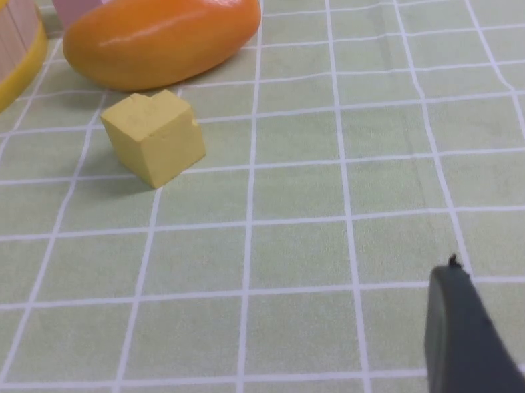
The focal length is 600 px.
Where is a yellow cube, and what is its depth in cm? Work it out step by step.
Pixel: (151, 127)
Opposite edges: (133, 94), (178, 174)
Size in pixels = √((178 − 133)² + (174 − 94)²) = 92 px
Real size ≈ 4.9 cm
Distance from the camera = focal length × real size / size in pixels = 600 × 4.9 / 92 = 32.0 cm
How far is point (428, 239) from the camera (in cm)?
28.0
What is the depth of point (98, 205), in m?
0.317
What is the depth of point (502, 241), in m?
0.275
